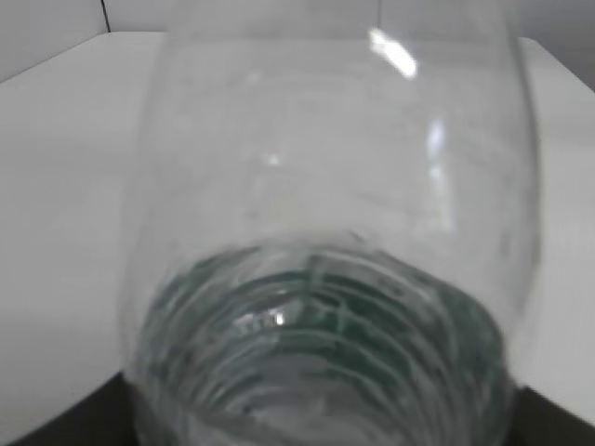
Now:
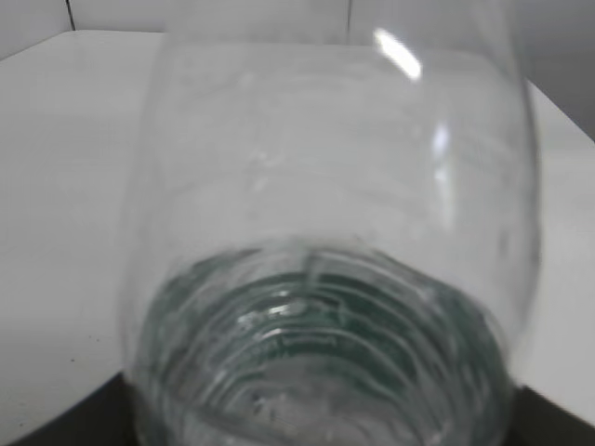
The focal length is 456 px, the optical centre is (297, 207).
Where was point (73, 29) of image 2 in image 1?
[109, 31]
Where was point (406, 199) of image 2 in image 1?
[440, 192]
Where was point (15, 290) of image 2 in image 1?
[61, 282]
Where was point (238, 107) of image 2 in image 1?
[268, 103]
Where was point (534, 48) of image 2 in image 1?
[571, 35]
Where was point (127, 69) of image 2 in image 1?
[160, 68]
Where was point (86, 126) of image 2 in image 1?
[123, 125]
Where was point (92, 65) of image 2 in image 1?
[127, 66]
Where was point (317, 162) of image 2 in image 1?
[348, 156]
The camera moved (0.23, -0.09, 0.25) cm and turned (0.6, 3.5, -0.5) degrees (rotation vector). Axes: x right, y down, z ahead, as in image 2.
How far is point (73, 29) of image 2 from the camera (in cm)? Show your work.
In image 1: (109, 31)
Lens distortion: small
Corrected for the turn = (109, 31) rotated by (-0.6, -3.5, 0.5) degrees = (78, 30)
Shift in x = 78 - 73 = 5 px, too small to triangulate
Depth ≈ 61.5 cm
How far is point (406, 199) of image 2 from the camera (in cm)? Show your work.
In image 1: (440, 192)
Lens distortion: small
Corrected for the turn = (440, 192) rotated by (-0.6, -3.5, 0.5) degrees = (410, 198)
Shift in x = 410 - 406 = 4 px, too small to triangulate
Depth ≈ 28.5 cm
